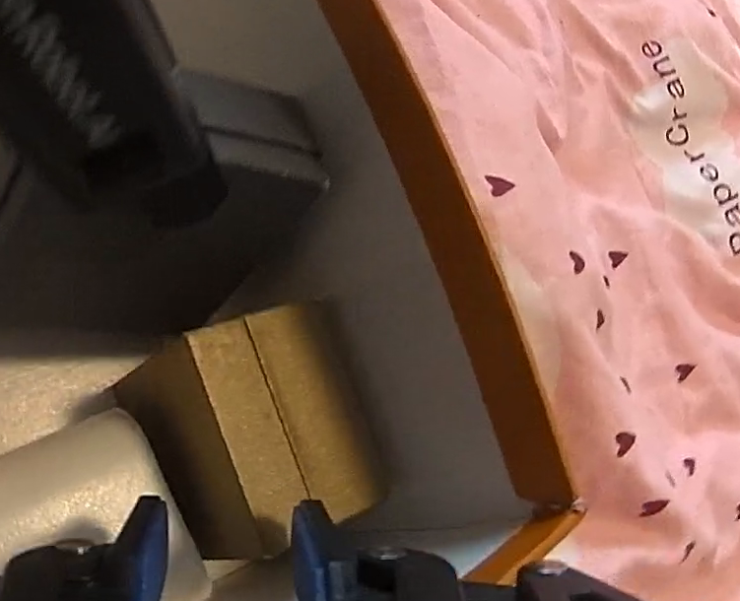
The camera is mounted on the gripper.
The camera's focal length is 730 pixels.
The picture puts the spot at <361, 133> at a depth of 17.9 cm.
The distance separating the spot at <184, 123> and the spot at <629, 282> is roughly 36.0 cm.
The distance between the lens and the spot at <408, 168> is 17.2 cm.
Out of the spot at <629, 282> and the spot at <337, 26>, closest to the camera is the spot at <337, 26>.
